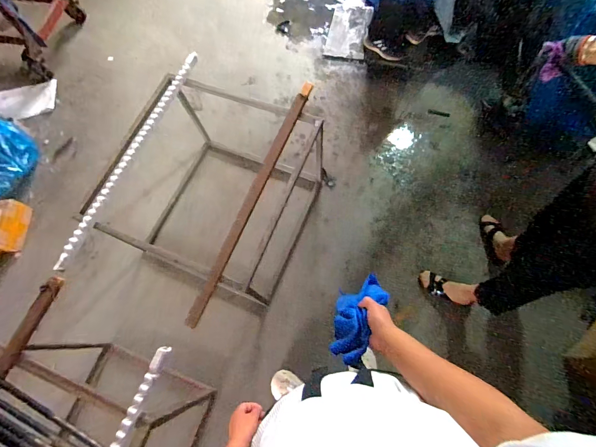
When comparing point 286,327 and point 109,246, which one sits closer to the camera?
point 286,327

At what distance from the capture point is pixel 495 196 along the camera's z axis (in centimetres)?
130.6

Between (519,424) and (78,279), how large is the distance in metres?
1.65

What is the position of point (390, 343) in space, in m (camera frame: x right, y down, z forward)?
(0.158, 0.206, 0.534)

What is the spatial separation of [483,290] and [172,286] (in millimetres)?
1299

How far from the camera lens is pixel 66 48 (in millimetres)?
1826

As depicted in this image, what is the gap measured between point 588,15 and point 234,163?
144.3 cm

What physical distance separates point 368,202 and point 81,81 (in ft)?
5.80

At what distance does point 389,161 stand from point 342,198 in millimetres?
297

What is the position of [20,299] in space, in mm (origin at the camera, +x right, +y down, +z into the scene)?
(-1307, 357, 1456)

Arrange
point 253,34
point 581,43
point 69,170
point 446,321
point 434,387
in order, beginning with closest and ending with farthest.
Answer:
point 434,387 → point 581,43 → point 446,321 → point 69,170 → point 253,34

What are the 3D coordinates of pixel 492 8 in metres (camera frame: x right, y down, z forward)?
(0.884, -0.979, 1.404)

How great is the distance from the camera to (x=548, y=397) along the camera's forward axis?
38.96 inches

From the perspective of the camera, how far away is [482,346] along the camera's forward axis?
1.18m

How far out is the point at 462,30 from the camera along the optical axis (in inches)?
59.90

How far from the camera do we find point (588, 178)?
60.9 centimetres

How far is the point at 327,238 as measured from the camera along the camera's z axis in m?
1.46

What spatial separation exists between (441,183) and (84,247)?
173.5cm

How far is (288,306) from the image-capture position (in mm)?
1381

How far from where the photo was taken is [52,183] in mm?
1604

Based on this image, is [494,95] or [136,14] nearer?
[494,95]

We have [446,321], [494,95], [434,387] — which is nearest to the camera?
[434,387]
